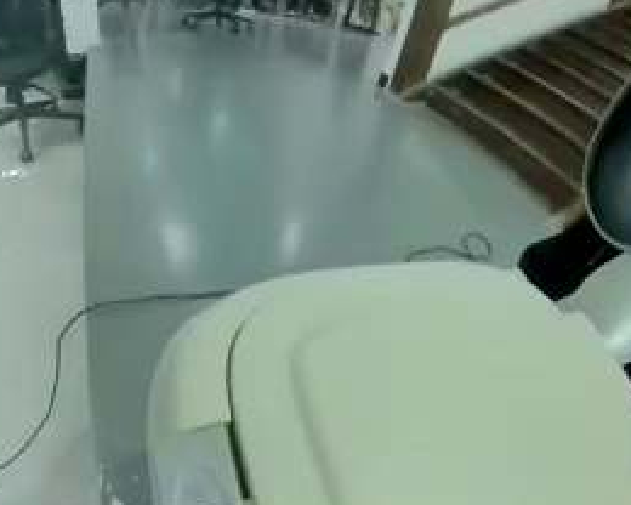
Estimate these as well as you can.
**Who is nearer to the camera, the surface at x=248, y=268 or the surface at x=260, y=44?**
The surface at x=248, y=268.

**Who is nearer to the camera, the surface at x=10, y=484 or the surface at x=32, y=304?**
The surface at x=10, y=484.

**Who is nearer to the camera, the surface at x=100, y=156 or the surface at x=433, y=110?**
The surface at x=100, y=156.

